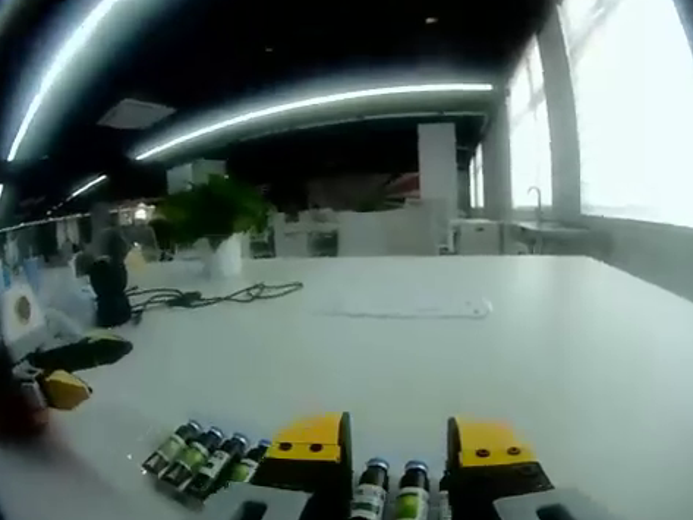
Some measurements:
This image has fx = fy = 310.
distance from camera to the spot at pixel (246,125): 455.9 cm.
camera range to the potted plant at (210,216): 85.7 cm.
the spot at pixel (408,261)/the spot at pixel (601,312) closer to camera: The spot at pixel (601,312).
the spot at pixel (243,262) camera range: 122.6 cm.
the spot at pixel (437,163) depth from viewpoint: 447.0 cm.
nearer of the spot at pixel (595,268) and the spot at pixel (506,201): The spot at pixel (595,268).
